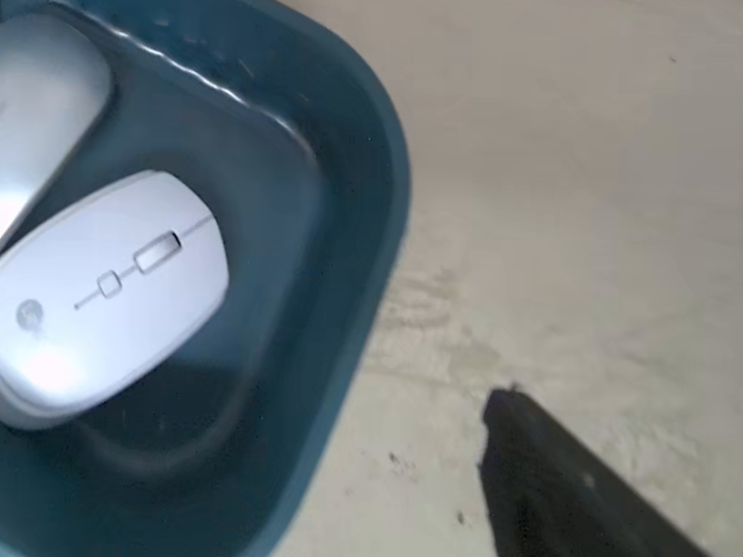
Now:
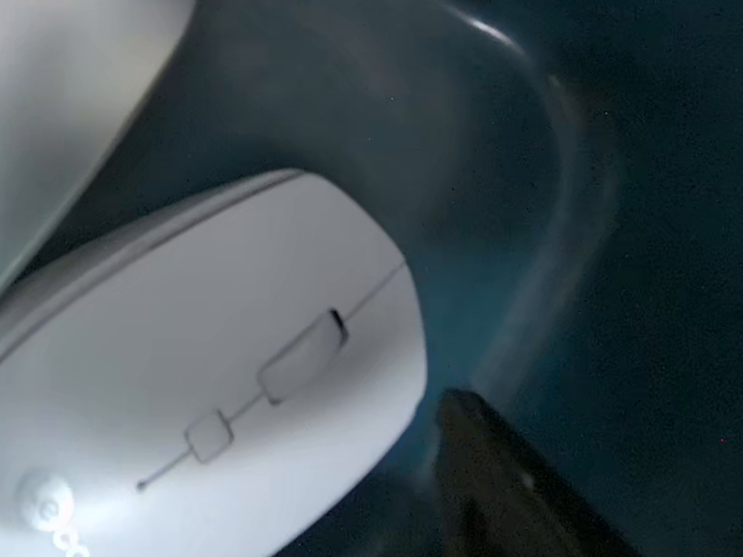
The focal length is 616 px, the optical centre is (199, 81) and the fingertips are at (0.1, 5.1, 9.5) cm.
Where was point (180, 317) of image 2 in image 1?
[96, 234]
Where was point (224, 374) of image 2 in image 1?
[115, 256]
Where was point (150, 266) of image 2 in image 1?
[82, 212]
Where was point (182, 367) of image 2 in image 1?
[94, 253]
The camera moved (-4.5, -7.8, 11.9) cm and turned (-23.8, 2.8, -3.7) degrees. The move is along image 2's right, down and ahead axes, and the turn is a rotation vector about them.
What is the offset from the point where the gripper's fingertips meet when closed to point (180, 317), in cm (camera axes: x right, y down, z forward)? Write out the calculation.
Same point in image 1: (96, 234)
Lens distortion: small
Corrected for the turn = (96, 234) rotated by (23.8, -2.8, 3.7) degrees = (65, -34)
Parallax in y = -34 - 317 = -351 px
Pixels from centre = -34 - 81 = -115 px
Depth = (focal length × move down - pixels from centre × move ahead) / parallax = (616 × (-7.8) - (-115) × 11.9) / (-351) = (-4804.8 - (-1368.5)) / (-351) = -3436.3 / (-351) = 9.8 cm
Right of the camera ≈ -0.3 cm
Down from the camera ≈ 3.5 cm
Offset = (right, down, depth) - fingertips = (-0.3, 3.5, 9.8) - (0.1, 5.1, 9.5) = (-0.4, -1.6, 0.3) cm
Would closing now pinch that exact spot? maybe
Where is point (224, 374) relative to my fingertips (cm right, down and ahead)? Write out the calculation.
Same point in image 1: (115, 256)
Lens distortion: small
Corrected for the turn = (115, 256) rotated by (23.8, -2.8, 3.7) degrees = (84, -11)
Parallax in y = -11 - 374 = -385 px
Pixels from centre = -11 - 81 = -92 px
Depth = (focal length × move down - pixels from centre × move ahead) / parallax = (616 × (-7.8) - (-92) × 11.9) / (-385) = (-4804.8 - (-1094.8)) / (-385) = -3710 / (-385) = 9.6 cm
Right of the camera ≈ 0.4 cm
Down from the camera ≈ 4.3 cm
Offset = (right, down, depth) - fingertips = (0.4, 4.3, 9.6) - (0.1, 5.1, 9.5) = (0.3, -0.8, 0.1) cm
Would closing now pinch that exact spot? yes
